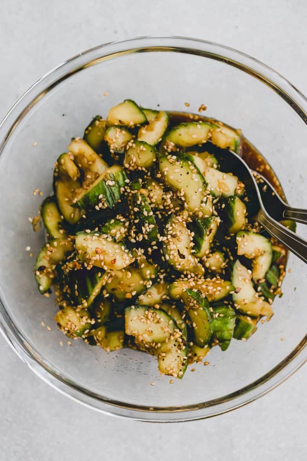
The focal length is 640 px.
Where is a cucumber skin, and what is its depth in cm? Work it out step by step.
Position in the image: (103, 191)
Edges: (75, 207), (127, 176)
Size in the image = sqrt((127 - 75)^2 + (207 - 176)^2) = 61 px
True size ≈ 3.7 cm
Distance from the camera = focal length * true size / size in the image = 640 * 3.7 / 61 = 38.8 cm
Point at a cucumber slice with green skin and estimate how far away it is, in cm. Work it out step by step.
Position in the image: (158, 338)
Edges: (131, 307), (184, 372)
Size in the image = sqrt((184 - 131)^2 + (372 - 307)^2) = 84 px
True size ≈ 5.0 cm
Distance from the camera = focal length * true size / size in the image = 640 * 5.0 / 84 = 38.1 cm
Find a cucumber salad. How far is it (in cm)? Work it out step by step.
Position in the image: (156, 240)
Edges: (108, 113), (207, 362)
Size in the image = sqrt((207 - 108)^2 + (362 - 113)^2) = 268 px
True size ≈ 16.6 cm
Distance from the camera = focal length * true size / size in the image = 640 * 16.6 / 268 = 39.6 cm
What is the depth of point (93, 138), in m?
0.416
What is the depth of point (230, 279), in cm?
39.9
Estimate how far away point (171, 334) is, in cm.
38.7
